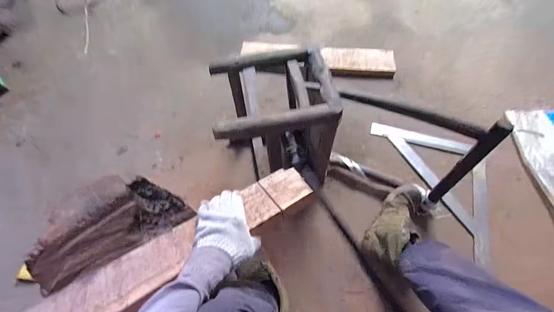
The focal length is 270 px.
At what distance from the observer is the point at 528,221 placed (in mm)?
880

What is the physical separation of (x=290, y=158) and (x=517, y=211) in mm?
785

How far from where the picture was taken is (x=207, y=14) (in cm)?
135.3

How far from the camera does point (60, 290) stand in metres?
0.490

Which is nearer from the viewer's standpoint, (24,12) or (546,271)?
(546,271)

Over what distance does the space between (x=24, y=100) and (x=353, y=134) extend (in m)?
1.342

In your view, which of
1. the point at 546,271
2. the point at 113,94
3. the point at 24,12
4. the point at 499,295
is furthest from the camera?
the point at 24,12

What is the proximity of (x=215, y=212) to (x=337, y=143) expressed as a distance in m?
0.664

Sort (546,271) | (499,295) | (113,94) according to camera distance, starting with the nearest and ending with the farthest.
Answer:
(499,295) < (546,271) < (113,94)

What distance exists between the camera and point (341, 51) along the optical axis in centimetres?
121.2

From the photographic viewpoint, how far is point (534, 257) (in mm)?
848

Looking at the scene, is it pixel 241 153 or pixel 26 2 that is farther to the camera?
pixel 26 2

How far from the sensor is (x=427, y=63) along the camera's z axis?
1.209m

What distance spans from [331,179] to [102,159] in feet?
2.733

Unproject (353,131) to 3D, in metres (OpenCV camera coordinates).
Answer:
(0.308, -0.098, 1.084)

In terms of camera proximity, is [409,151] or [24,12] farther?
[24,12]

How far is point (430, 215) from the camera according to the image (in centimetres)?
87.4

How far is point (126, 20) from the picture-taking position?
4.206ft

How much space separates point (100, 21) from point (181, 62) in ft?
1.750

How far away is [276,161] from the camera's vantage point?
0.794 meters

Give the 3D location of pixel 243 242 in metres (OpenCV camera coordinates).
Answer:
(-0.061, 0.156, 0.486)

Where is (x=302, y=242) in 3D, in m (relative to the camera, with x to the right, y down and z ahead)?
(0.079, 0.264, 0.824)

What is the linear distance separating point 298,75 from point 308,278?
580 millimetres
